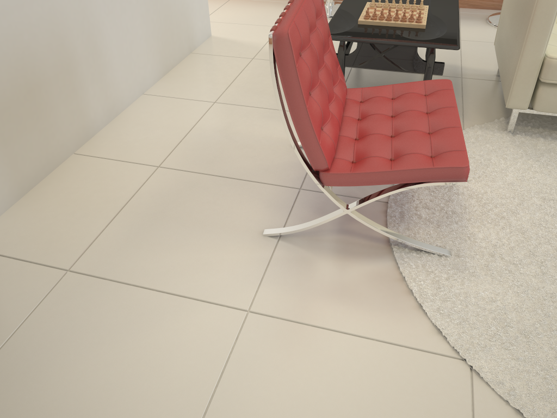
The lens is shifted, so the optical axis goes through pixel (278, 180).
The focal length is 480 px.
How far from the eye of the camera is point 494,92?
2.87 meters

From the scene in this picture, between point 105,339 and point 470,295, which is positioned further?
point 470,295

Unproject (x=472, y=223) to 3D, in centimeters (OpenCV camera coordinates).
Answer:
(77, 17, 191)

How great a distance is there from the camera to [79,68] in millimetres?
2369

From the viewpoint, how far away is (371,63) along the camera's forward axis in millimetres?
2558

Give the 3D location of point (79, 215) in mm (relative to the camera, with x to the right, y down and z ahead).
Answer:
(-835, 148, 2018)

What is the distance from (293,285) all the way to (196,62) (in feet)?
7.05

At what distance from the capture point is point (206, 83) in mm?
3066

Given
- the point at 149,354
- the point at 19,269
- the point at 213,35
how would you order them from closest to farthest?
the point at 149,354 < the point at 19,269 < the point at 213,35

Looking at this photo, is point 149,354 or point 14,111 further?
point 14,111

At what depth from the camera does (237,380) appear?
1.39 m

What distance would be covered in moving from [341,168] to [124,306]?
0.87 m

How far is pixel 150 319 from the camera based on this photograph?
5.17 ft

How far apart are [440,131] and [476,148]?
0.73m

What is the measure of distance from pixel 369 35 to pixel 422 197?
3.10 ft

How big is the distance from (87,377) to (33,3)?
154 cm

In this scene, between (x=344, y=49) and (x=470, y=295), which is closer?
(x=470, y=295)

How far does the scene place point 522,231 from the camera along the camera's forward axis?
186cm

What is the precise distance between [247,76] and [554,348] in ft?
7.57

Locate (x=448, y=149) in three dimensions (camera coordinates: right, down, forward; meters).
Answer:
(0.58, -0.10, 1.64)

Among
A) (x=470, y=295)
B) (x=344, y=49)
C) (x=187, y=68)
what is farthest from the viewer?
(x=187, y=68)

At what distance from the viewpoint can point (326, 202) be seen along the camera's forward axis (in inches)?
80.9

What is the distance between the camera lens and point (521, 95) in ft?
7.58
